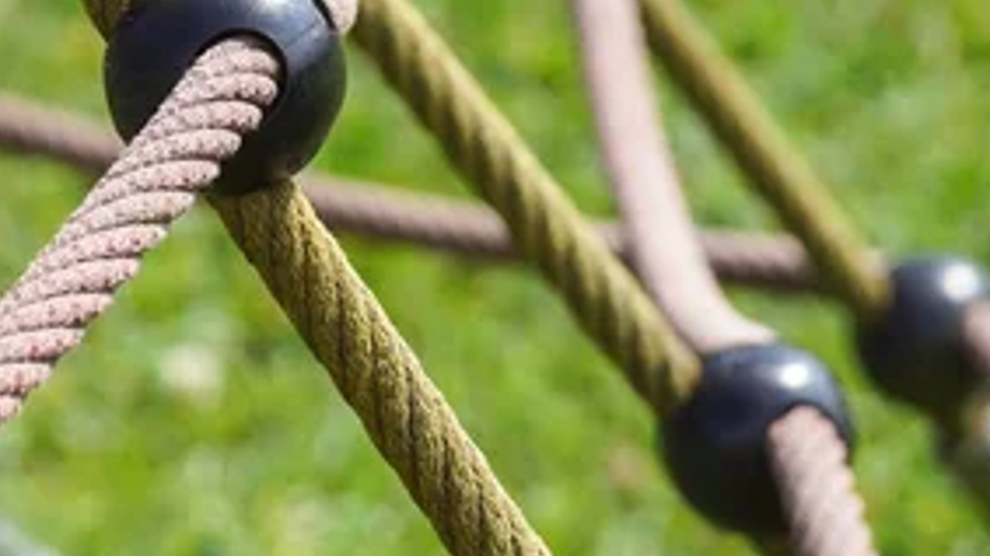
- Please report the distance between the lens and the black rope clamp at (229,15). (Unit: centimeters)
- About 83.1 centimeters.
